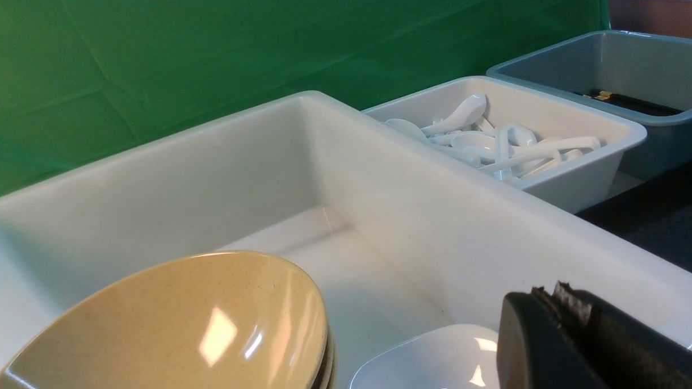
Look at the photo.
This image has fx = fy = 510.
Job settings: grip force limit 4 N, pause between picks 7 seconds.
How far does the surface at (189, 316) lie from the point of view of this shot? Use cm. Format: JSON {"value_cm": 40.4}
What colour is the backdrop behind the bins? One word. Green
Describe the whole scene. A large white bin fills most of the view, with stacked tan bowls and a pale, shiny dish inside it. Behind it are a smaller white bin of white spoon-like utensils and a grey bin, with a green covering at the back. Dark gripper fingers show at the lower right.
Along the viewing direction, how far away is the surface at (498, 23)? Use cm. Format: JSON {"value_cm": 71.6}
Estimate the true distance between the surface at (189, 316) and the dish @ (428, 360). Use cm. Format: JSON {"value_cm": 18.8}
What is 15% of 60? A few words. It is nine
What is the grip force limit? The grip force limit is 4 N.
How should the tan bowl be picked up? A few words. Pinch its rim gently
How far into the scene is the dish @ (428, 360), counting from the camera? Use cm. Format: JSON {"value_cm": 34.9}
